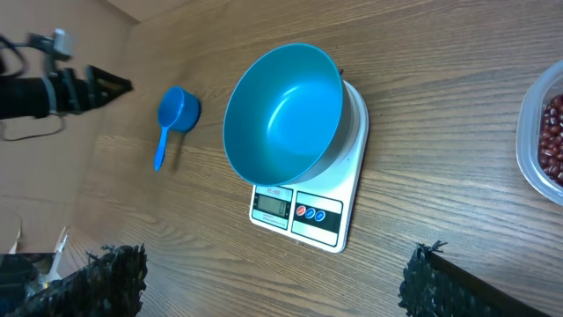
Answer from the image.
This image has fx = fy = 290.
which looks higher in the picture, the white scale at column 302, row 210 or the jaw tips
the white scale at column 302, row 210
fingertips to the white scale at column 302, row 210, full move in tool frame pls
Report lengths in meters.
right 0.028, then down 0.143, then forward 0.234
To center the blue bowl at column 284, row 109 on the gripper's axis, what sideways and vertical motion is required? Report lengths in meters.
right 0.005, then down 0.033
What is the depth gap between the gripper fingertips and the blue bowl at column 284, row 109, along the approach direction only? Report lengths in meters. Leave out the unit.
0.313
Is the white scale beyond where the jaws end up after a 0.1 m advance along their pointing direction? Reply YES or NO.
YES
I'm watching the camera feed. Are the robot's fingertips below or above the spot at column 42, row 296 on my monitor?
above
